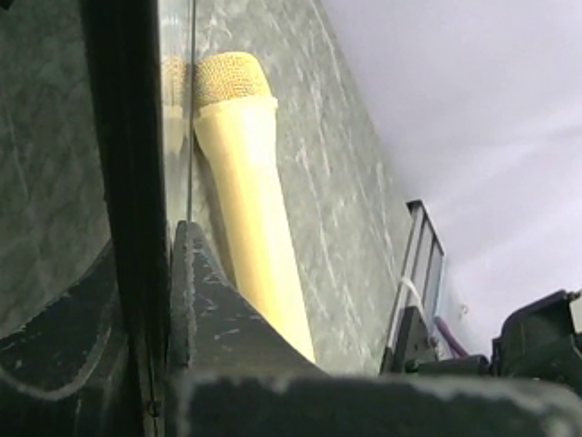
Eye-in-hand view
the surface at 282,412 vs the surface at 418,264 closest - The surface at 282,412
viewer distance to the surface at 188,357 - 79 millimeters
the surface at 371,203 depth from viewpoint - 672 millimeters
depth margin the surface at 47,203 over the surface at 160,316 - 177 millimeters
direct distance the surface at 160,316–the surface at 371,203 - 589 millimeters
viewer distance to the surface at 561,17 - 710 millimeters
